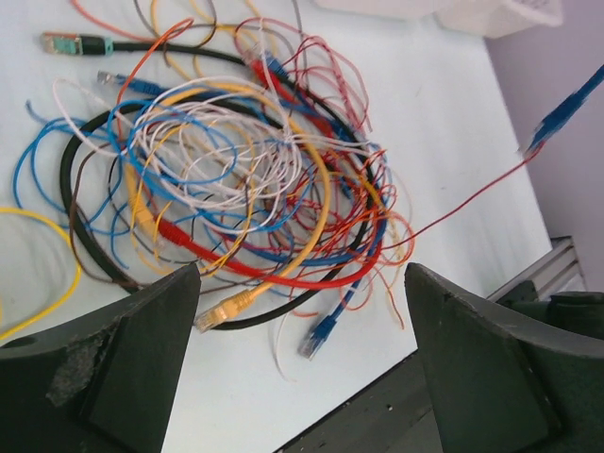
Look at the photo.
Identify the one closer to the camera: point [390, 99] or point [164, 322]. Tell me briefly. It's point [164, 322].
Tell me how far into the scene point [557, 393] sits, measured from the camera. Tell me briefly. The depth is 0.060m.
For point [550, 201] and the yellow plug located at [219, 311], which is farther from the camera? Tell me briefly. Write "None" for anything that's not in the picture. The more distant is point [550, 201].
Does this frame include the blue plug? Answer yes or no. Yes.
